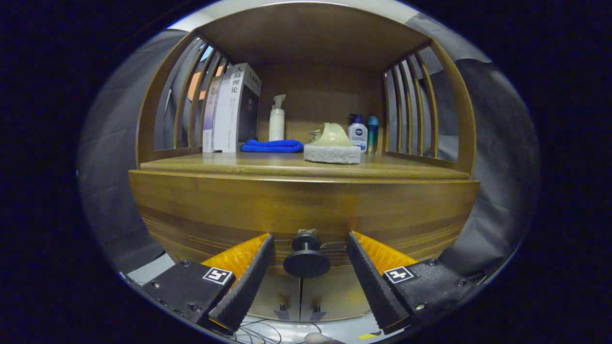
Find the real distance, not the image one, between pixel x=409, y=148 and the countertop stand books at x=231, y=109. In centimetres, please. ~45.4 cm
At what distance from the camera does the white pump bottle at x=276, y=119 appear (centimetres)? 42.8 cm from the camera.
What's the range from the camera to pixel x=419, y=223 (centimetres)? I'd say 14.7 cm.
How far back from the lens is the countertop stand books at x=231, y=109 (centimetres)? Its depth is about 30.6 cm.
